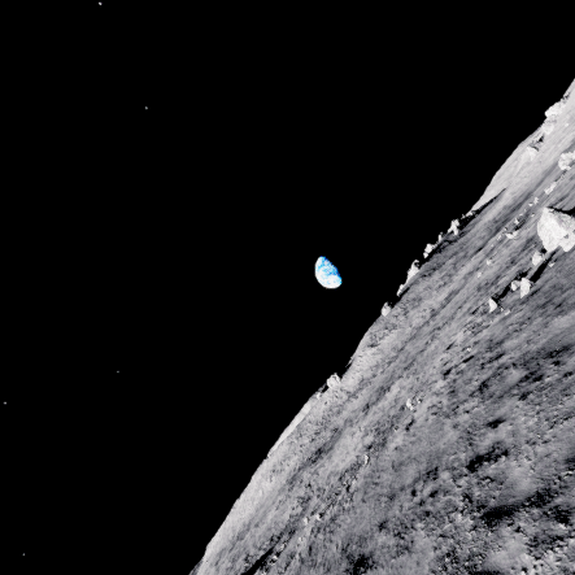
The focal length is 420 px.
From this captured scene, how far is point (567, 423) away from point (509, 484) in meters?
1.25

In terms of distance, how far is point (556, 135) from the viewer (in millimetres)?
73228

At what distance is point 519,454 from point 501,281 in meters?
19.1

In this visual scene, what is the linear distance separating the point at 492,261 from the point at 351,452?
802 inches

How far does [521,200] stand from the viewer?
66.0 metres

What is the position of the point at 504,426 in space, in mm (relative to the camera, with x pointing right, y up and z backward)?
(4254, -2718, -7531)

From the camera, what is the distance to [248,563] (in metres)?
34.0

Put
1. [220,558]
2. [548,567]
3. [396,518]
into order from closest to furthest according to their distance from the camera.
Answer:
[548,567]
[396,518]
[220,558]

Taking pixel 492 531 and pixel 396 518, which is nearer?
pixel 492 531

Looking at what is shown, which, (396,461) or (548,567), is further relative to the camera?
(396,461)

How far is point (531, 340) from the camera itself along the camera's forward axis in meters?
9.99

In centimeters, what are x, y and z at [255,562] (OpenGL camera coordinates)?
(-246, -2192, -3132)

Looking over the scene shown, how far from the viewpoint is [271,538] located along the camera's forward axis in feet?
109

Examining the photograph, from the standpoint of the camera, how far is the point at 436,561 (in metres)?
5.99

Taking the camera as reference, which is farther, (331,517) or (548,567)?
(331,517)

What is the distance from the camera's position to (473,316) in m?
23.0

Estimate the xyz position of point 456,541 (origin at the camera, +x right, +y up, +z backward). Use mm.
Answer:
(2644, -3966, -5902)

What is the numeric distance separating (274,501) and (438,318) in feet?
121

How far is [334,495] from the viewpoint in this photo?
64.5 ft

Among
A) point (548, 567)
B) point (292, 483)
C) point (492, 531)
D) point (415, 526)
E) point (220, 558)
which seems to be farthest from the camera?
point (220, 558)

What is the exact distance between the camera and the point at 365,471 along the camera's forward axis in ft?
57.3

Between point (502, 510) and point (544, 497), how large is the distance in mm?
834

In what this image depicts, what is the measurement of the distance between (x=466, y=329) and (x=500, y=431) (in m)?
15.2
